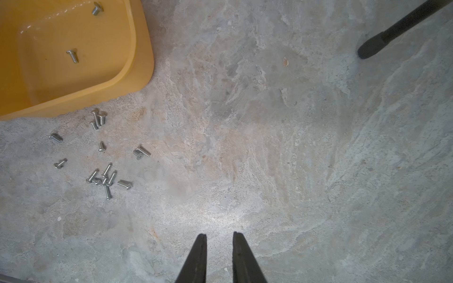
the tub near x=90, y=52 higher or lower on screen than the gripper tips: higher
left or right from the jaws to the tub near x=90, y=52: left
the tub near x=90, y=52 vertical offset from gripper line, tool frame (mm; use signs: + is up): 105
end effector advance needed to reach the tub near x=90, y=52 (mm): 221
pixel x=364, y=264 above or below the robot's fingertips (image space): below
